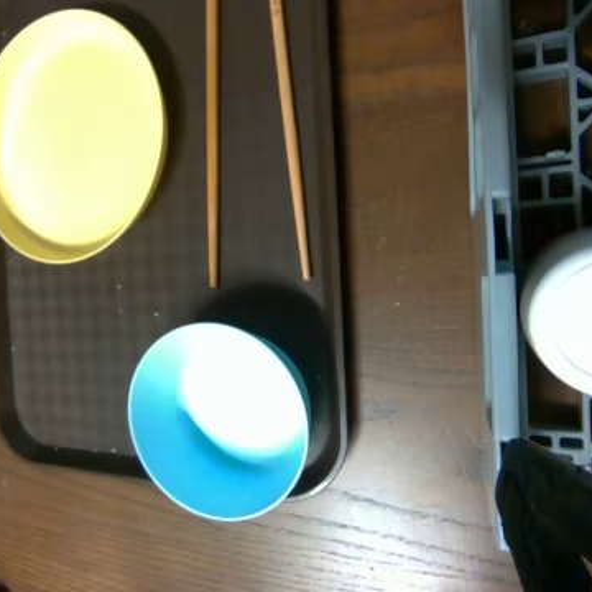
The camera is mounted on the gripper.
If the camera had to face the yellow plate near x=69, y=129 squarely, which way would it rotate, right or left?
Left
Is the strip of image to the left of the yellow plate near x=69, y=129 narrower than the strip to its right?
Yes
